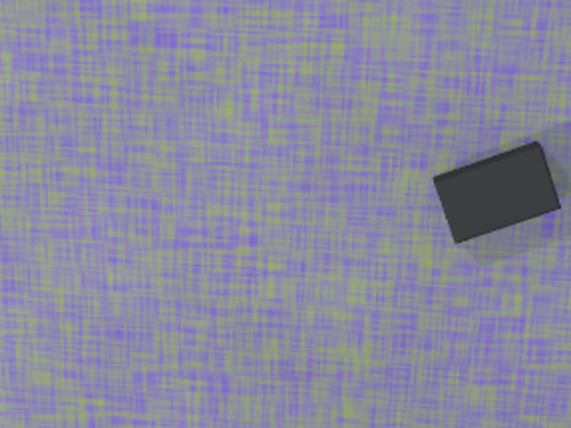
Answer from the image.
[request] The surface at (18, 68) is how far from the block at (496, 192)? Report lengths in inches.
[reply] 6.8 in
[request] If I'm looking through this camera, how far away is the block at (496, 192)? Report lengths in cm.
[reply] 34.9 cm
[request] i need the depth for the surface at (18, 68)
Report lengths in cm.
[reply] 37.0 cm
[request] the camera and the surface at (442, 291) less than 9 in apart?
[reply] No
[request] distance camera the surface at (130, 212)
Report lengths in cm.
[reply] 37.8 cm
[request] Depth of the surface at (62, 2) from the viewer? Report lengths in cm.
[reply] 36.4 cm
